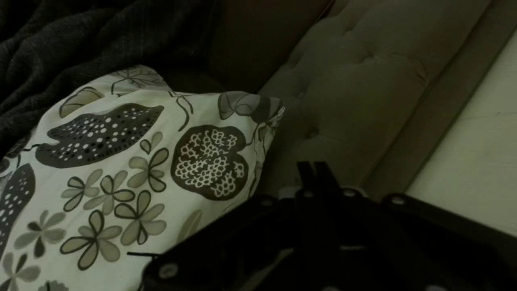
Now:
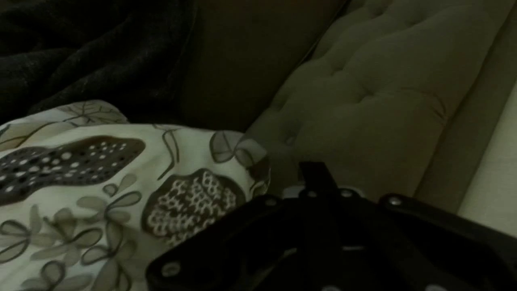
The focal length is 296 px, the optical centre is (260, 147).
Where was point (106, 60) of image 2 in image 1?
[148, 22]
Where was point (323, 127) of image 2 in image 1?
[327, 84]
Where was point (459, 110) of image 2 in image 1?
[443, 72]
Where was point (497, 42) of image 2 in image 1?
[489, 10]
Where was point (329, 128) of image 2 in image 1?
[332, 86]
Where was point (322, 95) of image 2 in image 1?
[331, 55]
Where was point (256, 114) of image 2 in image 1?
[274, 69]
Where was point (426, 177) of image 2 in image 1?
[404, 128]
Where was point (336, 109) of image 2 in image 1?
[340, 69]
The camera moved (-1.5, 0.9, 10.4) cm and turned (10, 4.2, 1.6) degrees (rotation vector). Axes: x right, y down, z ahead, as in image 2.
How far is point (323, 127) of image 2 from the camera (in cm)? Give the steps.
Match in image 1: (327, 84)
Lens distortion: small
Corrected for the turn = (327, 84) rotated by (-10, -4.2, -1.6) degrees = (302, 136)
Disparity in x = 302 - 323 = -21 px
Pixels from centre = 302 - 260 = 42 px
Depth = (focal length × move right - pixels from centre × move ahead) / disparity = (296 × (-1.5) - 42 × 10.4) / (-21) = (-444 - 436.8) / (-21) = -880.8 / (-21) = 41.9 cm
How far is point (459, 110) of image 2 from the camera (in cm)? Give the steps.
Match in image 1: (443, 72)
Lens distortion: small
Corrected for the turn = (443, 72) rotated by (-10, -4.2, -1.6) degrees = (408, 123)
Disparity in x = 408 - 459 = -51 px
Pixels from centre = 408 - 260 = 148 px
Depth = (focal length × move right - pixels from centre × move ahead) / disparity = (296 × (-1.5) - 148 × 10.4) / (-51) = (-444 - 1539.2) / (-51) = -1983.2 / (-51) = 38.9 cm
